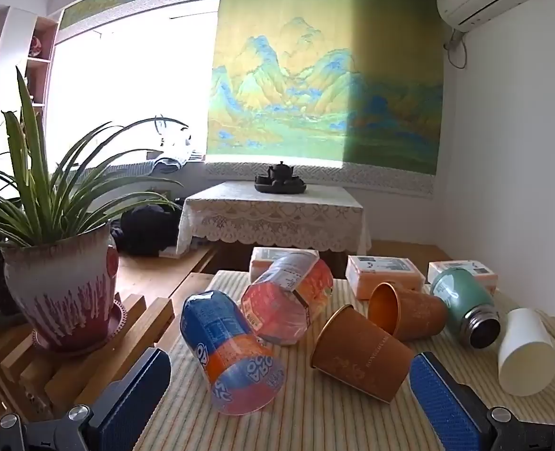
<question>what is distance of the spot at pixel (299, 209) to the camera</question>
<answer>111.6 centimeters</answer>
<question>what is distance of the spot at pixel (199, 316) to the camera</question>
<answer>26.0 centimeters</answer>
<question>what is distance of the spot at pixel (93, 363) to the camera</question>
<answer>27.2 centimeters</answer>
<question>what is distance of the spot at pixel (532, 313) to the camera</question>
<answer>24.6 centimeters</answer>
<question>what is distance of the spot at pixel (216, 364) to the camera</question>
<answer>20.0 centimeters</answer>
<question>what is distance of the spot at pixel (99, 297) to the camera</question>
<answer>28.7 centimeters</answer>
